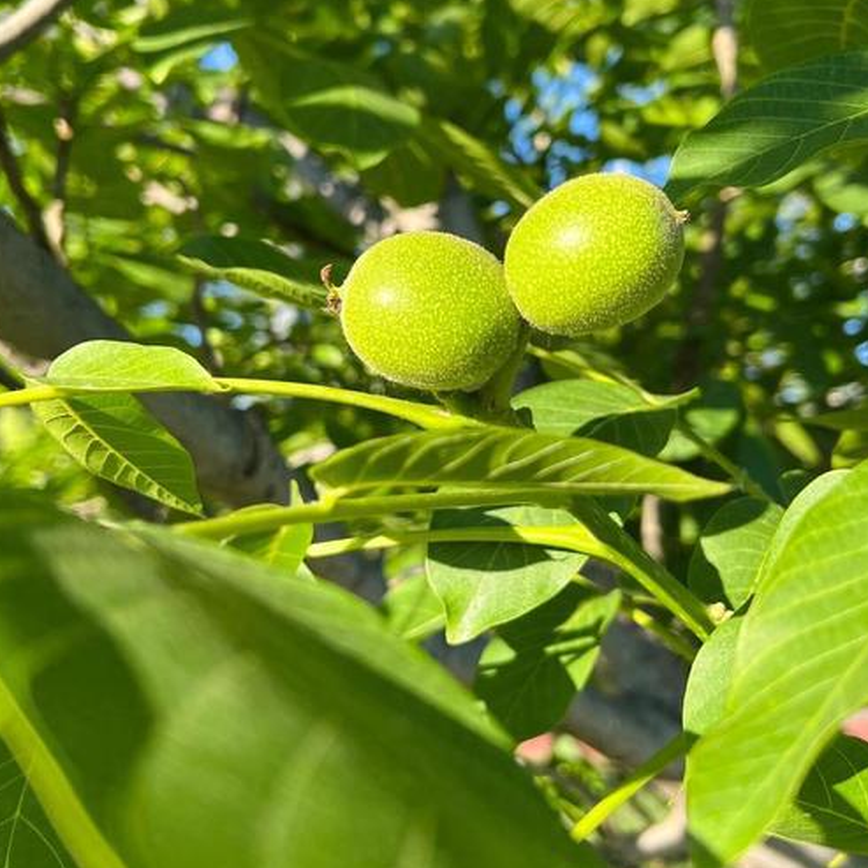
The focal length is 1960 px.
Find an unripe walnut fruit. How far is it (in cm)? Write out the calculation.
Position in the image: (594, 254)
Edges: (514, 300), (673, 208)
Size in the image = √((673 − 514)² + (300 − 208)²) = 184 px
Actual size ≈ 3.9 cm
Depth = focal length × actual size ÷ size in the image = 1960 × 3.9 ÷ 184 = 41.5 cm
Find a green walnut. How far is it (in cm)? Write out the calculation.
Position in the image: (430, 312)
Edges: (345, 280), (516, 345)
Size in the image = √((516 − 345)² + (345 − 280)²) = 183 px
Actual size ≈ 3.8 cm
Depth = focal length × actual size ÷ size in the image = 1960 × 3.8 ÷ 183 = 40.7 cm
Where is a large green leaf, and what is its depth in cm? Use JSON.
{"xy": [307, 810], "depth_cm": 25.6}
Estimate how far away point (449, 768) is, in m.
0.264
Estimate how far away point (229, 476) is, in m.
0.610
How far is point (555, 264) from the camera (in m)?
0.414
